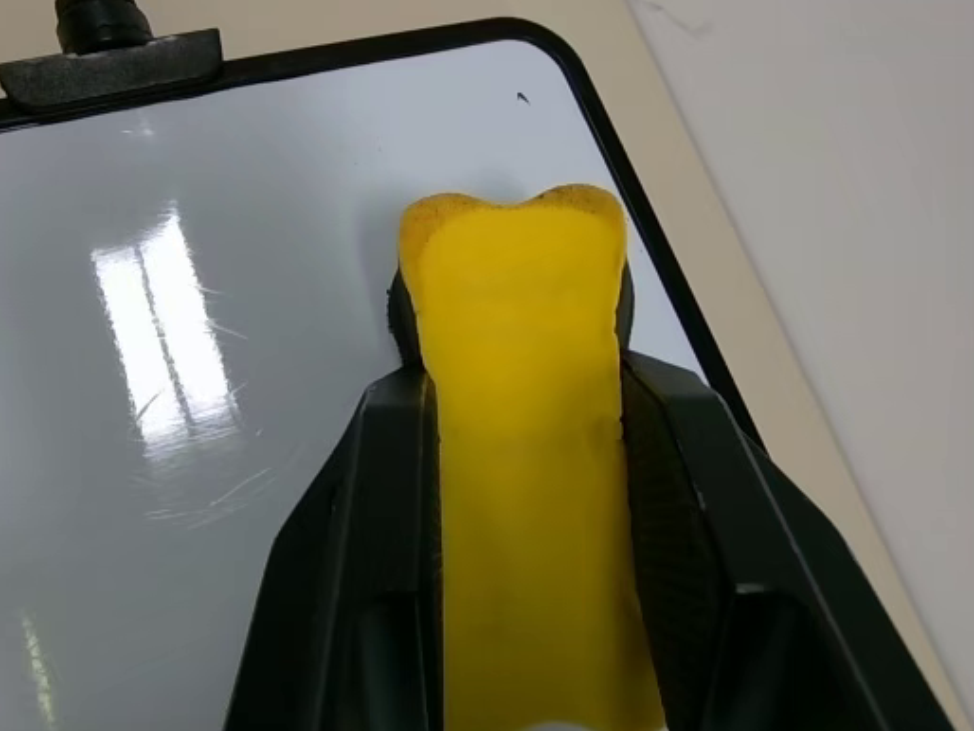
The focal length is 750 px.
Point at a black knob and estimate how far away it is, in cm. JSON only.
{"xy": [99, 12], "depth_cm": 10.3}
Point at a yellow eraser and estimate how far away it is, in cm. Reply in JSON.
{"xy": [525, 468], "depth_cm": 8.9}
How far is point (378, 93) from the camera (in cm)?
12.1
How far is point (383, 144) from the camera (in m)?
0.119
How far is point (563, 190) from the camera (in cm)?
10.3
